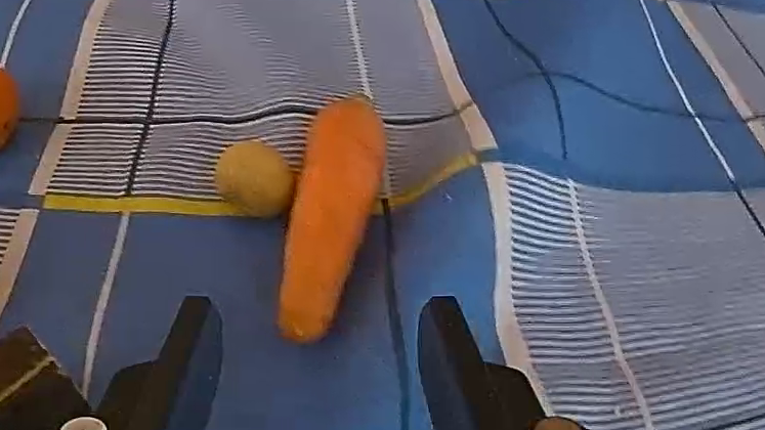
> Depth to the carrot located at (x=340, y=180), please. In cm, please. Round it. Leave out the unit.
20
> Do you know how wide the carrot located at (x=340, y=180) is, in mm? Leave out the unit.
24
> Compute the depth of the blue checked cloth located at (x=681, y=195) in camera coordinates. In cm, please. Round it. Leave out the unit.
23
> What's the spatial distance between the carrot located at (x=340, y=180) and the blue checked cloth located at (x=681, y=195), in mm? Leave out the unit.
145
